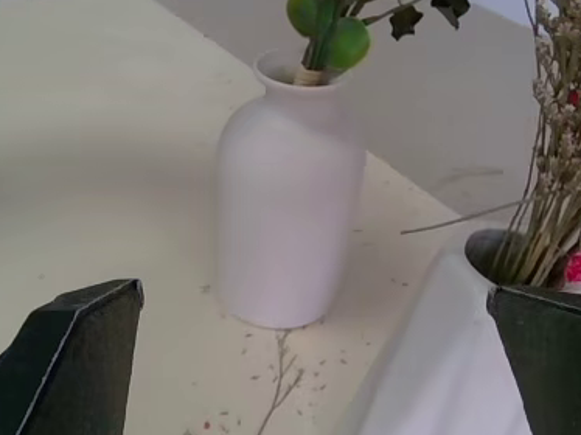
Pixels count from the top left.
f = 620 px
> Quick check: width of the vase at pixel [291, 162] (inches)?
2.8
